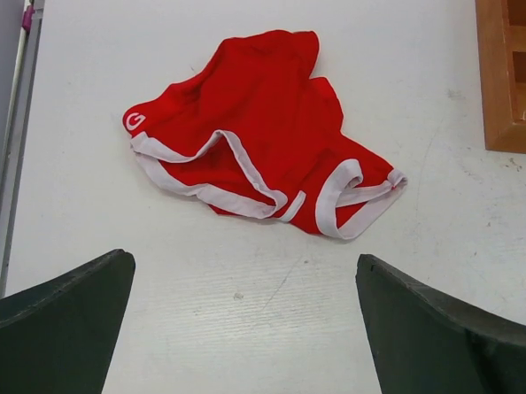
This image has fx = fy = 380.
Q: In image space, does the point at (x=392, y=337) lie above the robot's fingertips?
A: No.
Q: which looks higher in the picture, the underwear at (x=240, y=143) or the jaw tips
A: The underwear at (x=240, y=143).
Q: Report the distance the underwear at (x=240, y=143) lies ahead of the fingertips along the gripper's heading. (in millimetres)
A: Roughly 205 mm.
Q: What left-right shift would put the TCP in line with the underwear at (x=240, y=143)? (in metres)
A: Left 0.012 m.
